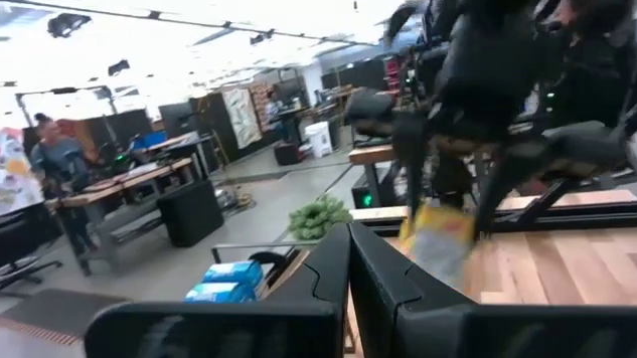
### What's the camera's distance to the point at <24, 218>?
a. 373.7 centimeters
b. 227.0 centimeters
a.

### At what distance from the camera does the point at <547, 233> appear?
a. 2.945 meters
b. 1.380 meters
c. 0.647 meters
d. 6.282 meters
c.

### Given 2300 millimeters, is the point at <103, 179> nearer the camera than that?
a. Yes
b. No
b.

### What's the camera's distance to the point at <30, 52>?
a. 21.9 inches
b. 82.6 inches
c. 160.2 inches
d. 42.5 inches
c.

